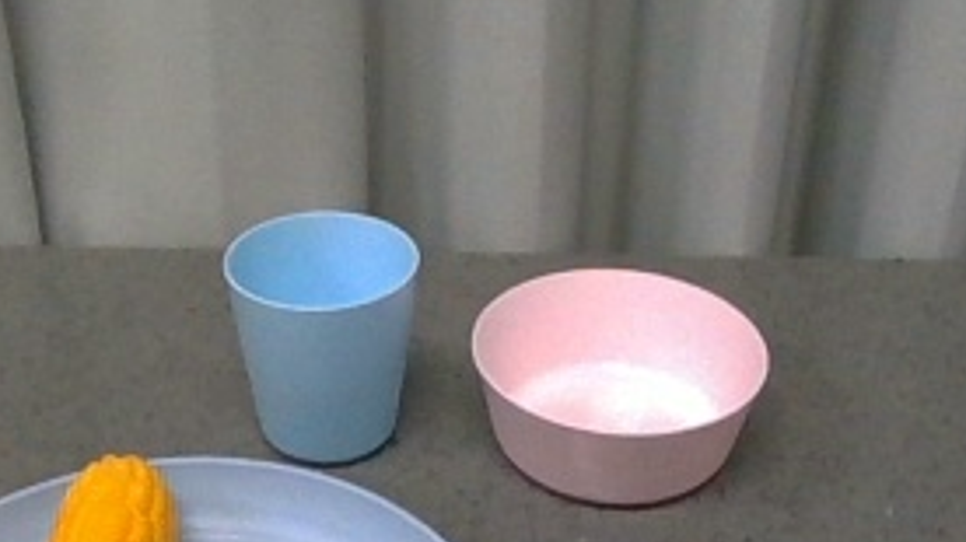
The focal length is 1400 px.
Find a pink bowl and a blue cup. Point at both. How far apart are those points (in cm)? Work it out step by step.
Pink bowl: pixel (617, 382), depth: about 61.1 cm
Blue cup: pixel (327, 326), depth: about 52.8 cm
Difference across the image: about 12.5 cm
Depth difference = 61.1 - 52.8 = 8.3 cm
Distance = sqrt(difference across the image^2 + depth difference^2) = sqrt(12.5^2 + 8.3^2) = 15.0 cm
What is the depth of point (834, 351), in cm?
64.5
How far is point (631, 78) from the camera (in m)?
0.721
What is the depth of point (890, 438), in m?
0.583
